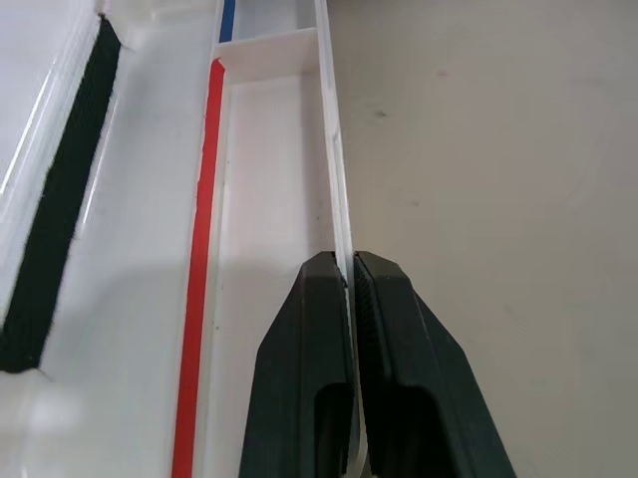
Query: Tell me how far into the scene pixel x=331, y=228 sits, measured from the camera. (in inches) Round it. Digits only.
Result: 4
Query: depth of pixel x=272, y=154
(in inches) Round it. Digits only.
Result: 5
Query: how far apart pixel x=241, y=73 and pixel x=88, y=366
(in inches) Round it. Digits only.
Result: 4
Query: How far is pixel x=36, y=167 from me, looking through this camera in inches? Round it. Digits only.
Result: 4
Query: I want to know how far pixel x=241, y=73 is from the camera. (in inches) Round it. Digits only.
Result: 6
